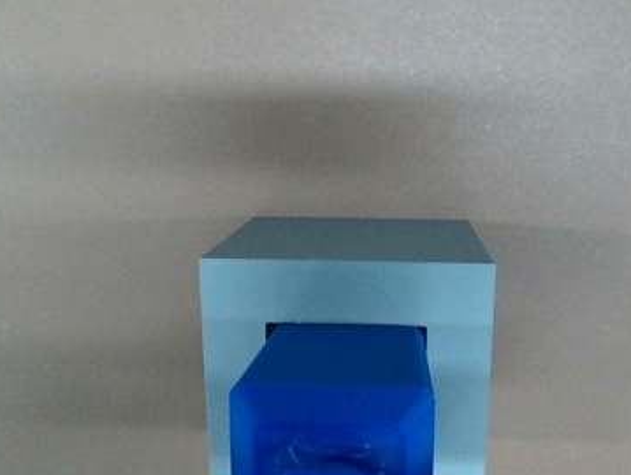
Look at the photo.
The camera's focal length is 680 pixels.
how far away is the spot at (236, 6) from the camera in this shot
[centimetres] The spot at (236, 6) sits 27.4cm from the camera.
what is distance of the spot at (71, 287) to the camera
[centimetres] The spot at (71, 287) appears at a camera distance of 30.2cm.
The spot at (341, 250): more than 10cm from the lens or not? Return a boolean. true
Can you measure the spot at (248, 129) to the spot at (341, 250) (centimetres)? Measured in 3D, the distance from the spot at (248, 129) to the spot at (341, 250) is 8.5cm.
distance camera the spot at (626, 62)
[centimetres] In camera coordinates, the spot at (626, 62) has a depth of 25.9cm.
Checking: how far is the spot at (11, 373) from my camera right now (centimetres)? From the look of it, the spot at (11, 373) is 31.3cm from the camera.
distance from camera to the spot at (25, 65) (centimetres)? Along the camera's viewing axis, the spot at (25, 65) is 28.8cm out.
